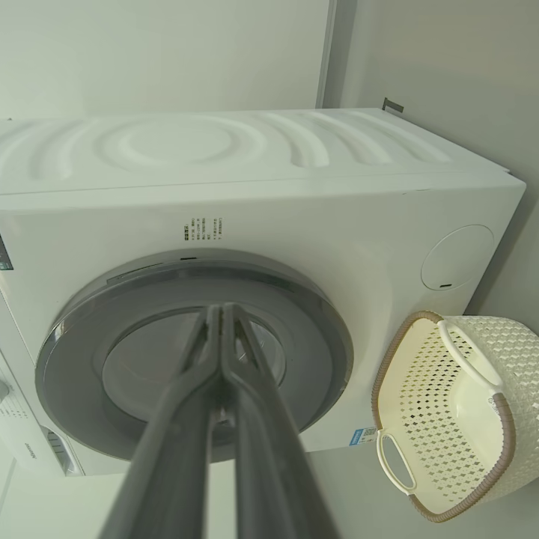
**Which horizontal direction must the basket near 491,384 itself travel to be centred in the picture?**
Left

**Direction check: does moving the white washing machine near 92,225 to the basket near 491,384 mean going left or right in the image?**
Right

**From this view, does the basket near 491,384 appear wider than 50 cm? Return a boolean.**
False

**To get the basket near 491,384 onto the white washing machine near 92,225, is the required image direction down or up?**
Up

